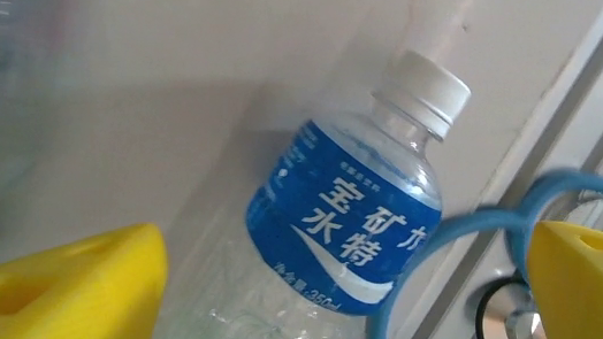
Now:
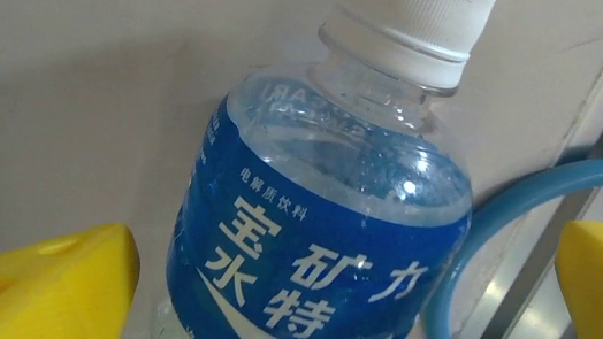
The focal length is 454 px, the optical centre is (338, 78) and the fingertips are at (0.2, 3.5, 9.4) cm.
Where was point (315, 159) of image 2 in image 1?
[382, 161]
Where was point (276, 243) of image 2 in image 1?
[359, 204]
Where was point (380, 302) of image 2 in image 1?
[401, 249]
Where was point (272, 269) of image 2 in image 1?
[353, 220]
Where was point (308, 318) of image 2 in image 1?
[366, 253]
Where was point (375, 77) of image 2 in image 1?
[405, 123]
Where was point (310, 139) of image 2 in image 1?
[377, 150]
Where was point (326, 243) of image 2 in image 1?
[387, 206]
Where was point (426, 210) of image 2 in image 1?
[431, 199]
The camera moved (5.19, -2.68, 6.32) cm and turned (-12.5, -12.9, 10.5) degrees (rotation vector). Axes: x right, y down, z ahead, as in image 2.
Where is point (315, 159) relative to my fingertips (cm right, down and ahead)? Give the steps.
Same point in image 1: (382, 161)
Lens distortion: small
Corrected for the turn = (382, 161) rotated by (12.5, 12.9, -10.5) degrees = (494, 43)
Parallax in x = 494 - 315 = 179 px
Pixels from centre = 494 - 338 = 156 px
Depth = (focal length * move right - pixels from centre * move ahead) / parallax = (454 * 5.19 - 156 * 6.32) / 179 = (2356.26 - 985.92) / 179 = 1370.34 / 179 = 7.7 cm
Right of the camera = (x - centre x) * depth / focal length = (315 - 338) * 7.7 / 454 = -0.4 cm
Down from the camera = (y - centre y) * depth / focal length = (159 - 78) * 7.7 / 454 = 1.4 cm
From the fingertips = (right, down, depth) - fingertips = (-0.4, 1.4, 7.7) - (0.2, 3.5, 9.4) = (-0.6, -2.1, -1.7) cm
Would the fingertips close on that exact spot? no
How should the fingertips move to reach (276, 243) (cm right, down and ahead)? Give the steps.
Same point in image 1: (359, 204)
Lens distortion: small
Corrected for the turn = (359, 204) rotated by (12.5, 12.9, -10.5) degrees = (476, 90)
Parallax in x = 476 - 276 = 200 px
Pixels from centre = 476 - 338 = 138 px
Depth = (focal length * move right - pixels from centre * move ahead) / parallax = (454 * 5.19 - 138 * 6.32) / 200 = (2356.26 - 872.16) / 200 = 1484.1 / 200 = 7.4 cm
Right of the camera = (x - centre x) * depth / focal length = (276 - 338) * 7.4 / 454 = -1.0 cm
Down from the camera = (y - centre y) * depth / focal length = (243 - 78) * 7.4 / 454 = 2.7 cm
From the fingertips = (right, down, depth) - fingertips = (-1.0, 2.7, 7.4) - (0.2, 3.5, 9.4) = (-1.2, -0.8, -2.0) cm
Would the fingertips close on that exact spot? maybe
